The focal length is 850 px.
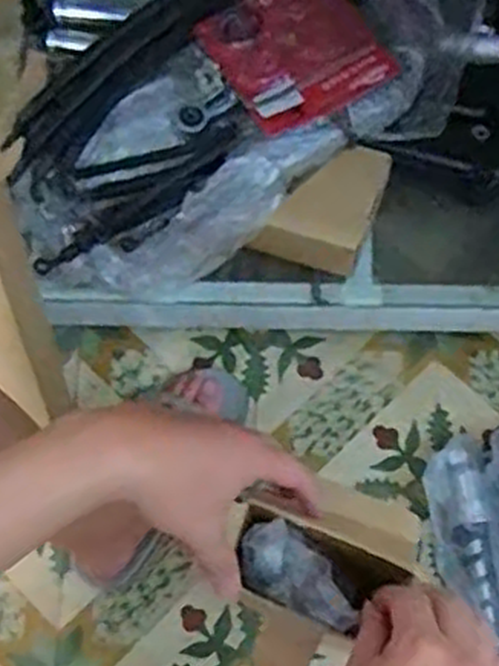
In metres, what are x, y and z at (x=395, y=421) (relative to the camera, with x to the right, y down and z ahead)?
(0.160, 0.098, 0.931)

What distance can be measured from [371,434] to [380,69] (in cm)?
36.0

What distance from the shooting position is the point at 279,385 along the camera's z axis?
952 mm

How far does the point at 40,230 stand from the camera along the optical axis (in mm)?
870

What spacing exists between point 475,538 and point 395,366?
0.221 meters

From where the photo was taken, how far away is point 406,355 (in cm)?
96.0

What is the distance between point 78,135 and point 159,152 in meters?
0.080

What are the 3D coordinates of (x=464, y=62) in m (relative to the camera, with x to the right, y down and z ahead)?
(0.218, -0.268, 0.920)

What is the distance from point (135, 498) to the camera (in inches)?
16.74

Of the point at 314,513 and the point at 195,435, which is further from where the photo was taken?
the point at 314,513

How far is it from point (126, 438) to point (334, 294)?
19.55 inches

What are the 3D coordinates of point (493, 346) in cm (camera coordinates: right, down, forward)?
(27.2, 1.7, 95.6)

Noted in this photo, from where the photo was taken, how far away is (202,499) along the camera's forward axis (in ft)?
1.473

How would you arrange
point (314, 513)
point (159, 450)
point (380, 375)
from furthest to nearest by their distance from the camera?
1. point (380, 375)
2. point (314, 513)
3. point (159, 450)

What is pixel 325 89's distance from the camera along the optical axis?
33.16 inches

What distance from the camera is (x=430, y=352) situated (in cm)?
95.5

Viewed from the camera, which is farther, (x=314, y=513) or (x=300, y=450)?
(x=300, y=450)

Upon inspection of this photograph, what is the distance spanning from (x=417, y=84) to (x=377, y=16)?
73mm

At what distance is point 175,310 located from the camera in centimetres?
90.2

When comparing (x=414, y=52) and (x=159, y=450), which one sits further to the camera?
(x=414, y=52)

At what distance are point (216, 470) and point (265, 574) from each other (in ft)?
0.348

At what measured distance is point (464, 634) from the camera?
41.4cm

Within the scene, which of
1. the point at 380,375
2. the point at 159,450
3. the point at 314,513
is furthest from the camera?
the point at 380,375
